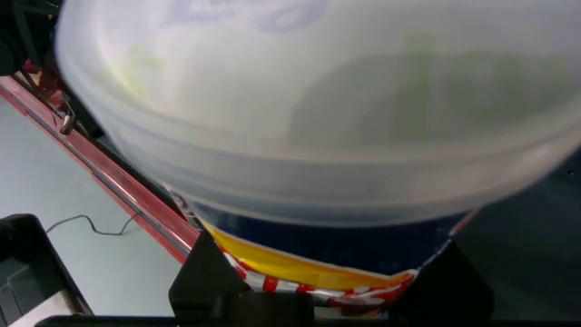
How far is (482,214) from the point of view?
1.016 feet

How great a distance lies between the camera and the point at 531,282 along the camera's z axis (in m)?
0.266

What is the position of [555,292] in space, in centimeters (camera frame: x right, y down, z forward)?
(23.6, 11.5, 26.0)

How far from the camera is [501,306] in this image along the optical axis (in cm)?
25.5

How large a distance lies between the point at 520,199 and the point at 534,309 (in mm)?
115

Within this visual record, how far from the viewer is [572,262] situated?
0.898 feet

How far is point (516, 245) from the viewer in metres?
0.287

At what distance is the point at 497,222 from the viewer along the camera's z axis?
0.303 meters

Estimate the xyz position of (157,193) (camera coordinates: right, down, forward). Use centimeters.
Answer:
(-16.4, 4.0, 37.0)

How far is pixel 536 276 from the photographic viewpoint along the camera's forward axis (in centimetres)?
26.9

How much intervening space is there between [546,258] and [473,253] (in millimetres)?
65

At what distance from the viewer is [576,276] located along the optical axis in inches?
10.49

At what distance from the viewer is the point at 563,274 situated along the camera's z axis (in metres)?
0.268

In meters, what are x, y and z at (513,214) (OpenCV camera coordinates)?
(0.236, 0.055, 0.307)
